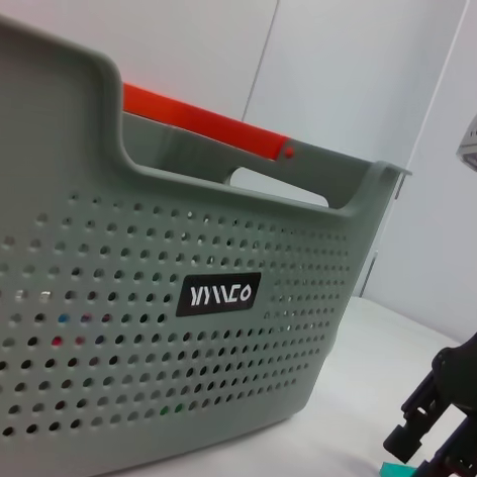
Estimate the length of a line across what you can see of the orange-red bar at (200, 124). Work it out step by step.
Real span ≈ 2.2 cm
Opposite edges: (198, 133), (206, 110)
Apparent span = √((206 - 198)² + (133 - 110)²) = 24 px
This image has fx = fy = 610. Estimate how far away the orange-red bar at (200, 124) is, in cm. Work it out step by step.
Distance = focal length · real span / apparent span = 610 · 2.2 / 24 = 55.9 cm
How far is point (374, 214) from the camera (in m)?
0.408
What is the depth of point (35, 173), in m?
0.221
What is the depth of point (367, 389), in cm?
56.4
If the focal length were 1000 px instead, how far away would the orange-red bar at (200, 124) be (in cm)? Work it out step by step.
Distance = focal length · real span / apparent span = 1000 · 2.2 / 24 = 91.7 cm
